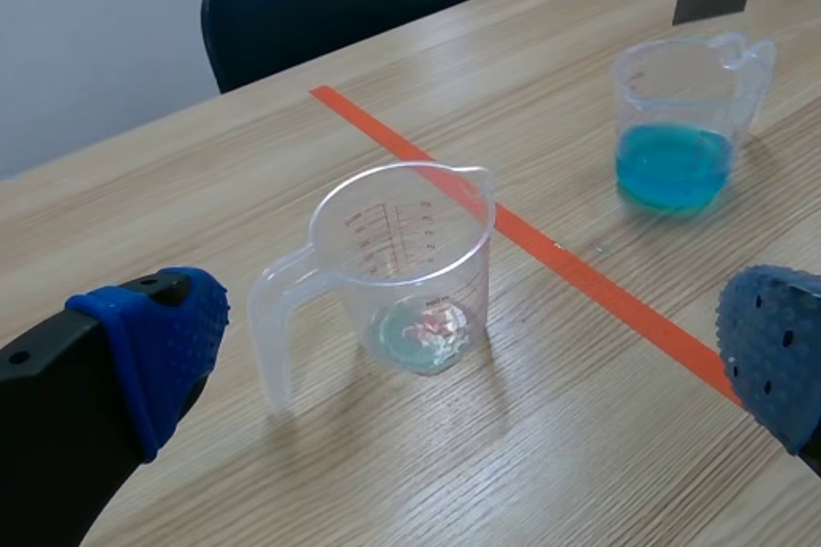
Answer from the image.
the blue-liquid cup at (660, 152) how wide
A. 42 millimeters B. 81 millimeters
B. 81 millimeters
